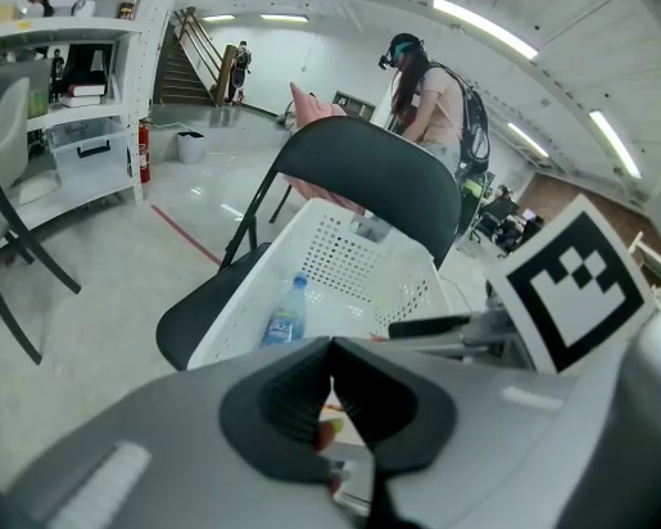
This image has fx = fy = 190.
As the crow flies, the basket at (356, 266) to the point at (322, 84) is 4469 millimeters.
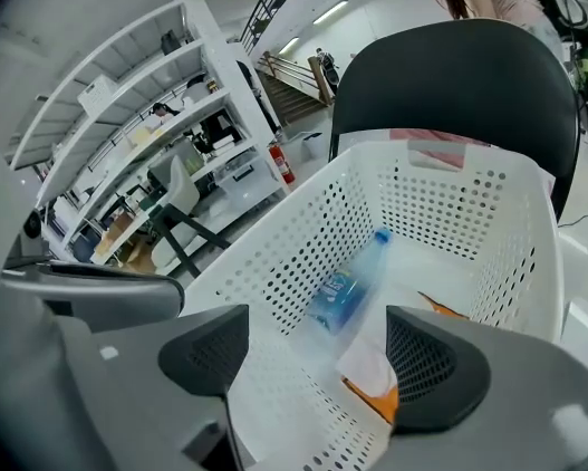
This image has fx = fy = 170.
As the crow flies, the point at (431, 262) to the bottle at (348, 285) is 169 millimeters.
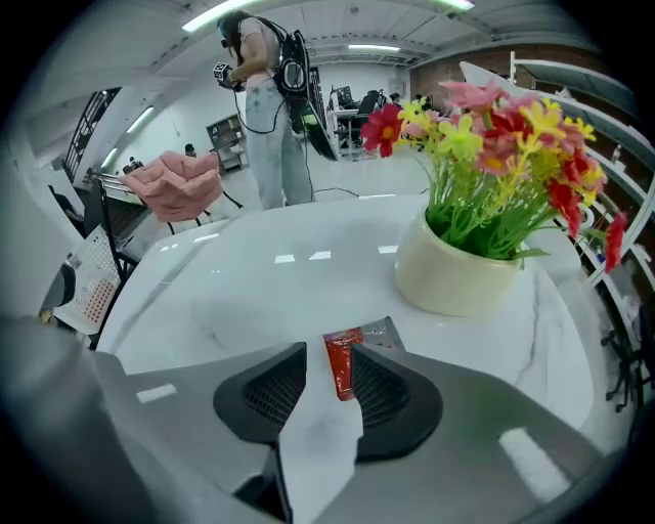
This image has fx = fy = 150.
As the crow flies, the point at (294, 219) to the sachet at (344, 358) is 252 millimeters.
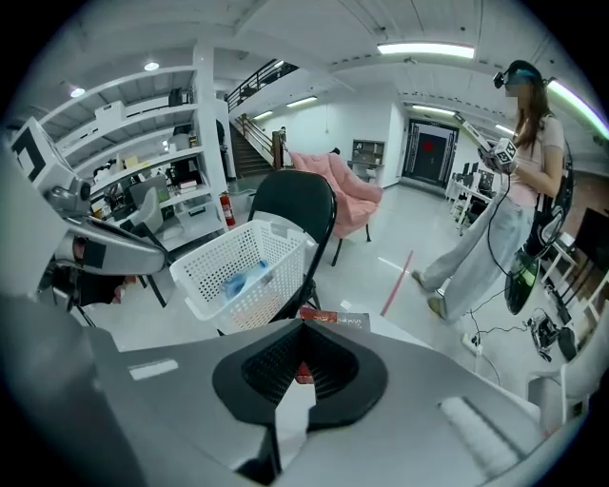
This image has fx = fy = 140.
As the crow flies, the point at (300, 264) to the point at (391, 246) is 1391 millimeters.
